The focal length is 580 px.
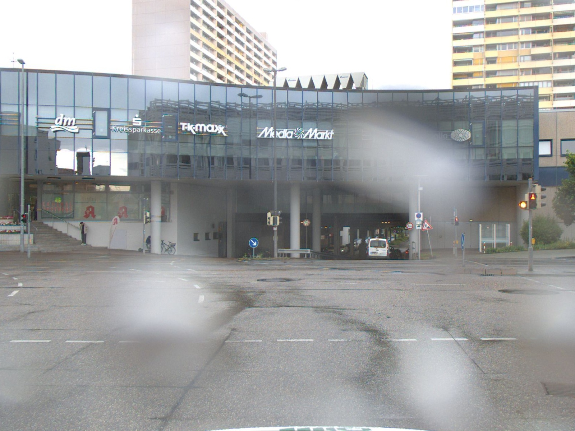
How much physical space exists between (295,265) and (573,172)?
29686 mm

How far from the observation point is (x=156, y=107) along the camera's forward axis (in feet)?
139

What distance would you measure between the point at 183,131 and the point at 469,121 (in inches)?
877

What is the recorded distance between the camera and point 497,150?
149ft

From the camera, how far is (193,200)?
5088cm

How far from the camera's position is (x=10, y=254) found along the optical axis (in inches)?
1529

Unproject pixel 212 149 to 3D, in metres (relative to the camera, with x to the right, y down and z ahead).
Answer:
(-5.64, -4.74, 43.90)

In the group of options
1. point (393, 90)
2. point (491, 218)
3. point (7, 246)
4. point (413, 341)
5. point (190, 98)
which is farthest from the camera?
point (491, 218)

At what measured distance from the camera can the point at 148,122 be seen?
4189cm

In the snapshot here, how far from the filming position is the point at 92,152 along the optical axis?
41004 mm

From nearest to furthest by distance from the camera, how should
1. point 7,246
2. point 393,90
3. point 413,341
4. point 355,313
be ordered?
point 413,341
point 355,313
point 7,246
point 393,90

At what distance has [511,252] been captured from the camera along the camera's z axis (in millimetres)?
38422

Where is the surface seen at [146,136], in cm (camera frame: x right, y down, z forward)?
(-1022, -547, 4210)

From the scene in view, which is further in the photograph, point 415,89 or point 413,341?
point 415,89

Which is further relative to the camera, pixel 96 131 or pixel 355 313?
pixel 96 131

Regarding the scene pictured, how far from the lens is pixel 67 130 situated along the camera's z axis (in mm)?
40399

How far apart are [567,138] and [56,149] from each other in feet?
137

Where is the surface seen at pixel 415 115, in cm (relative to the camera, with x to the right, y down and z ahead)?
(1021, -762, 4600)

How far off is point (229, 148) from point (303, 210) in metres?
14.8

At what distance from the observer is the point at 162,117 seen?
139 feet

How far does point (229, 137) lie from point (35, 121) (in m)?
13.6

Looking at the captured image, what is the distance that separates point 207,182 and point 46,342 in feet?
153

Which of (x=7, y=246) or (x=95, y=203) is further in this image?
(x=95, y=203)
